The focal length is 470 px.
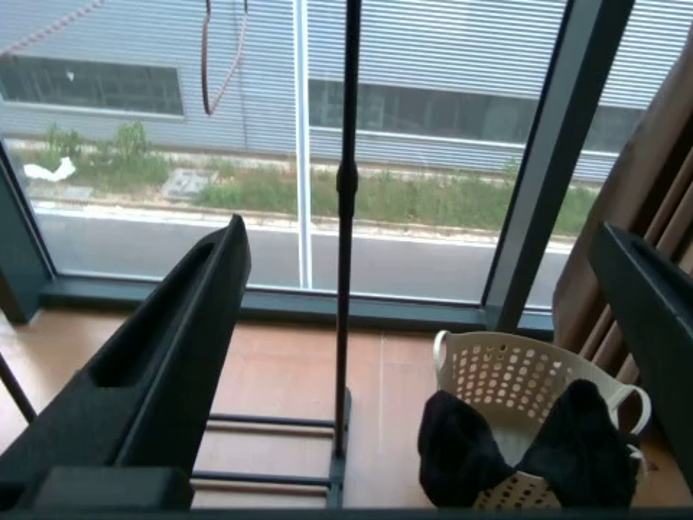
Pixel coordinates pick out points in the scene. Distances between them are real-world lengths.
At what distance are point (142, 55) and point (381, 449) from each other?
3.623ft

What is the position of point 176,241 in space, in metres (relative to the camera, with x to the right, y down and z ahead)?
(-0.520, -0.056, 1.494)

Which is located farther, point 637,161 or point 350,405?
point 350,405

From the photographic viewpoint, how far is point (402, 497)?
1101mm

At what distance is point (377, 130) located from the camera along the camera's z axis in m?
1.193

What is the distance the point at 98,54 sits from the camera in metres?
1.112

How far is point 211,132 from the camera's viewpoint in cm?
123.6

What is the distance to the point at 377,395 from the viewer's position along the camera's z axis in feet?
4.294

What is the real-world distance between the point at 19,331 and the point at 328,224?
95.6 centimetres

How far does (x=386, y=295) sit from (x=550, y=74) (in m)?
0.818

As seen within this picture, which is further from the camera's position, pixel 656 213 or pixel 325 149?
pixel 325 149

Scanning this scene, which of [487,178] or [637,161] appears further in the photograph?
[487,178]

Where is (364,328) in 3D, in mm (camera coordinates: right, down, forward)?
(60, 217, 1482)

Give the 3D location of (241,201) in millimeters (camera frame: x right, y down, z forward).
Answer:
(-297, -168, 1377)

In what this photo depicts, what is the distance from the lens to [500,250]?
1.342 meters

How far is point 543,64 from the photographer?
3.439ft

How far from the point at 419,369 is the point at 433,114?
719mm

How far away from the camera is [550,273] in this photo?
1.371m

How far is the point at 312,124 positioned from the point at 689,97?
32.18 inches

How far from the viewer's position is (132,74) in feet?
3.733

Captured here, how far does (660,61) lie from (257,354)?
1.267 meters
